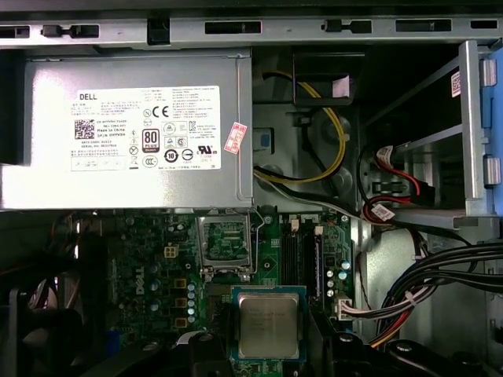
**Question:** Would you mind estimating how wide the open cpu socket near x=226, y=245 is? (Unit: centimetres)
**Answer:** 4.9

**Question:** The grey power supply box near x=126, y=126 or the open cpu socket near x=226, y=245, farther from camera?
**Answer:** open cpu socket

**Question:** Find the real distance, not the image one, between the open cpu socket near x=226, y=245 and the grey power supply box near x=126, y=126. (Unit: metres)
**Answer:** 0.167

